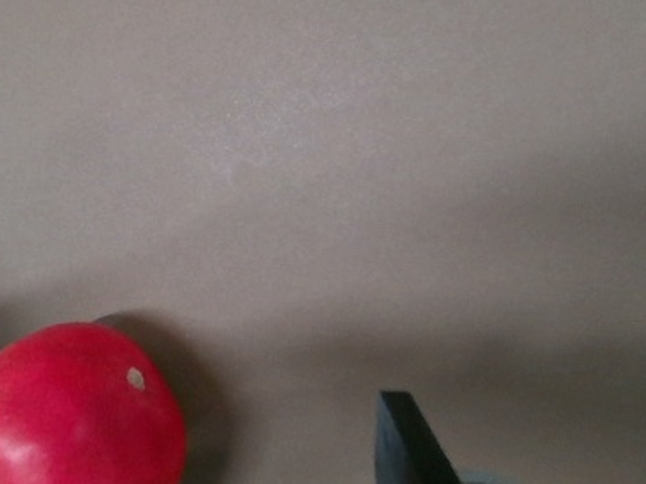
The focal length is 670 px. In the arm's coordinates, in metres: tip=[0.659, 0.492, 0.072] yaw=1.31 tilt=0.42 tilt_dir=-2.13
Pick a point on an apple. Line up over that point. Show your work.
Apple: pixel (85, 441)
Going straight down, the gripper lands at: (278, 332)
Error right in the picture: about -0.038 m
Error up in the picture: about -0.020 m
Picture right, in the arm's axes = (cos(yaw), sin(yaw)) = (cos(1.31), sin(1.31)) = (0.258, 0.966)
Picture up, in the arm's axes = (-sin(yaw), cos(yaw)) = (-0.966, 0.258)
Move = error right * picture right + error up * picture up = -0.038 * (0.258, 0.966) + (-0.020) * (-0.966, 0.258) = (0.010, -0.042) m
New position = tip + move = (0.659, 0.492) + (0.010, -0.042) = (0.669, 0.450) m
Distance to move = sqrt(0.010^2 + (-0.042)^2) = 0.043 m
Lined up to begin with (within 0.02 m)? 0.043 >= 0.02, so no
